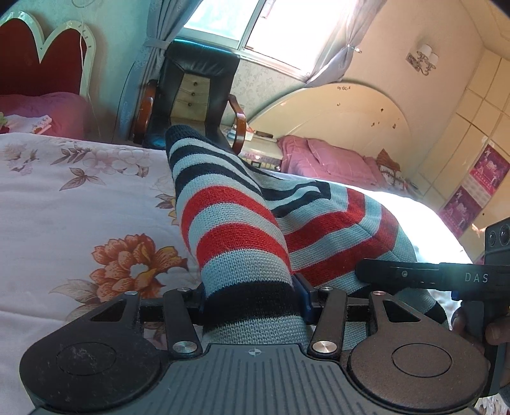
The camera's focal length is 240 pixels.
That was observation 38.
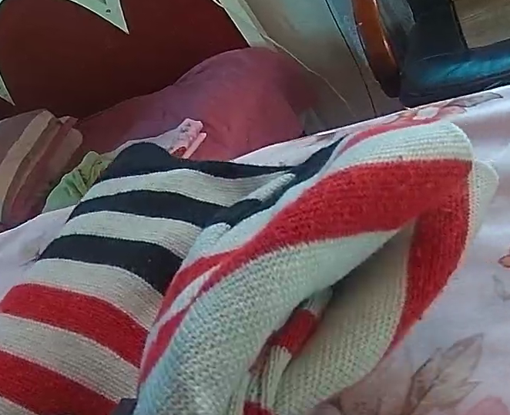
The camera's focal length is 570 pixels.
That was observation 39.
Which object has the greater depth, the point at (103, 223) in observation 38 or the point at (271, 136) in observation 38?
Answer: point at (271, 136) in observation 38
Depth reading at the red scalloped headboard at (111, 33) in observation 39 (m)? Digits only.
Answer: 1.80
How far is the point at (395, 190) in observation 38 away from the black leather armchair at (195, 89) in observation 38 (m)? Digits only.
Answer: 1.95
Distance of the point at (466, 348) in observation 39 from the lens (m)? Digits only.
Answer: 0.23
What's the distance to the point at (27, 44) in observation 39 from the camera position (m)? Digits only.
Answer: 1.92
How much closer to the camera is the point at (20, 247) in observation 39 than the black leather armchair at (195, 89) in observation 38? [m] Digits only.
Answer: 0.60
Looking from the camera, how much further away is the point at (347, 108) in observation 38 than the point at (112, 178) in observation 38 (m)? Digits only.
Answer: 1.38
